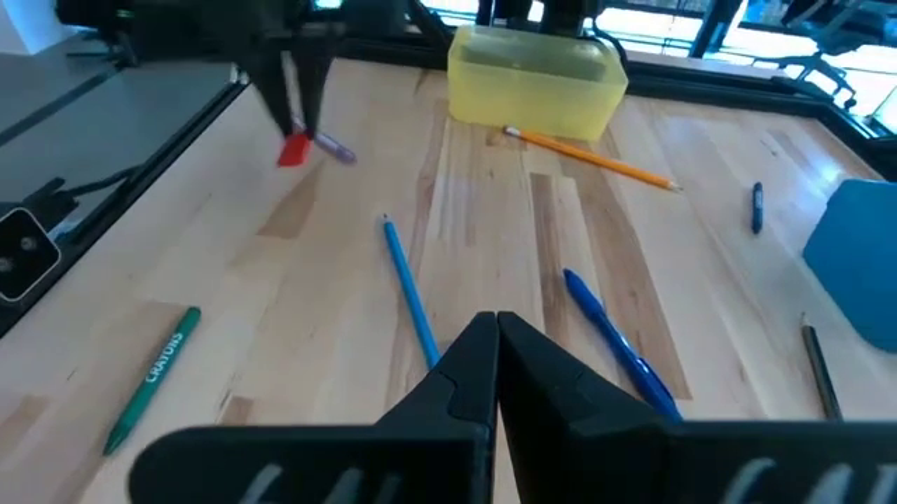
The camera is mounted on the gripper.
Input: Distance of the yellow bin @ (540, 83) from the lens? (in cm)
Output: Roughly 45.2cm from the viewpoint.
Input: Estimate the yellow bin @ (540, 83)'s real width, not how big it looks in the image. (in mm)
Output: I'd put it at 176mm.
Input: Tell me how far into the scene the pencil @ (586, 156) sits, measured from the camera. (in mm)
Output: Depth: 459mm.
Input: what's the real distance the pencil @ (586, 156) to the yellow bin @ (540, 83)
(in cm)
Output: approx 8.6cm
